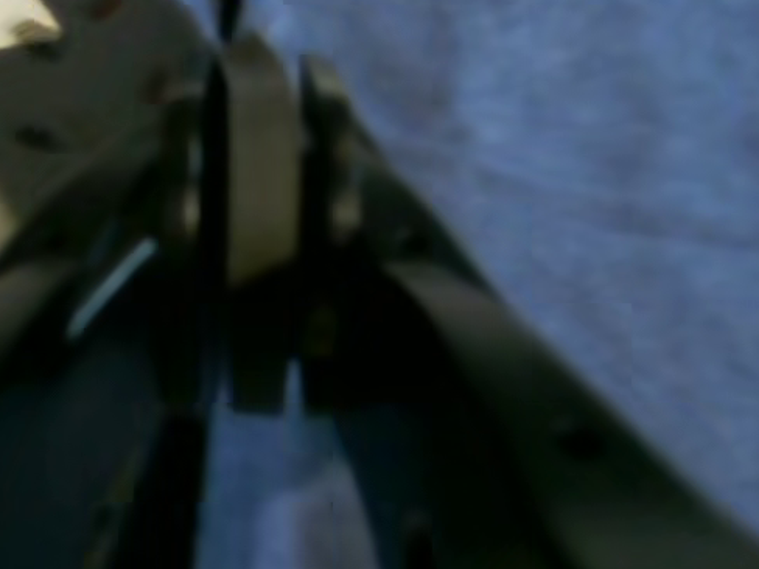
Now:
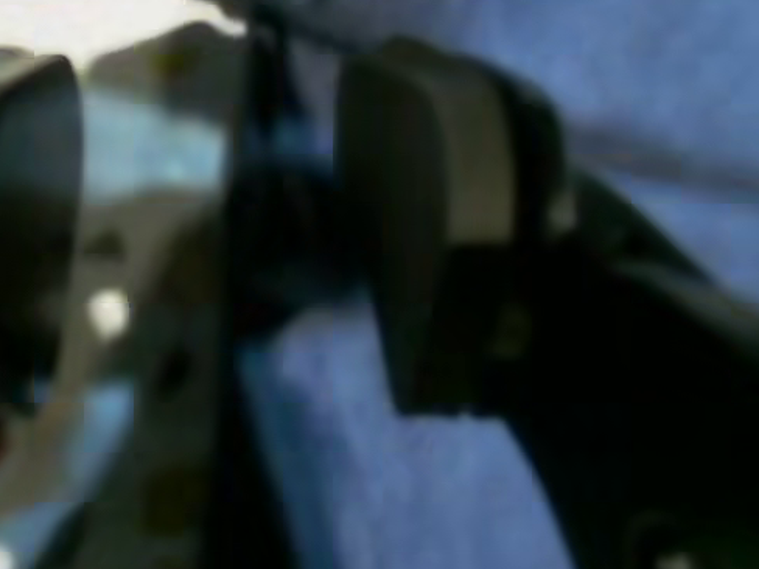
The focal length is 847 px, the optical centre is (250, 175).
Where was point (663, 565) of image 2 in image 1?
on the gripper
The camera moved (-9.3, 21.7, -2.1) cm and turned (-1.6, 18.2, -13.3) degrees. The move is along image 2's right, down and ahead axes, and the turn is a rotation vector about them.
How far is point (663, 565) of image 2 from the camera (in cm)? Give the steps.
Same point in image 1: it moves with the camera, so can't triangulate
Depth: about 7.1 cm
